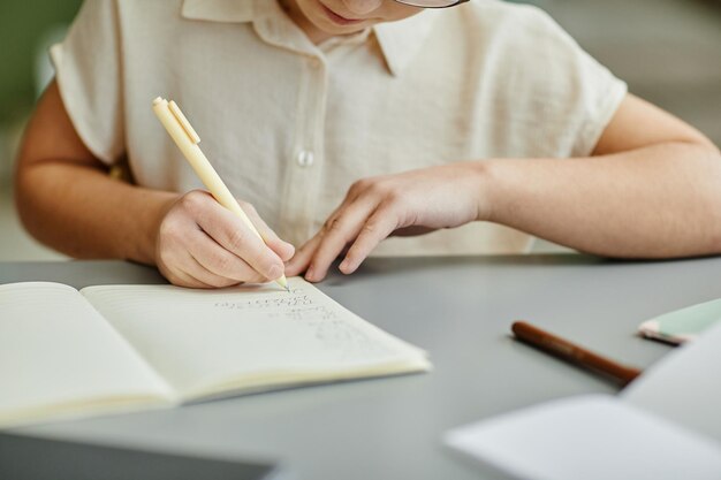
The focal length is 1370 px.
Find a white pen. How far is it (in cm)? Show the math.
Location: (202, 161)
Opposite edges: (158, 97), (287, 288)
Apparent size = sqrt((287 - 158)**2 + (288 - 97)**2) = 230 px
True size ~ 13.5 cm
Depth = focal length * true size / apparent size = 1370 * 13.5 / 230 = 80.4 cm
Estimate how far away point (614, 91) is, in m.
1.07
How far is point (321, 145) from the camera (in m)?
1.05
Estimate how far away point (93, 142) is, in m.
1.08
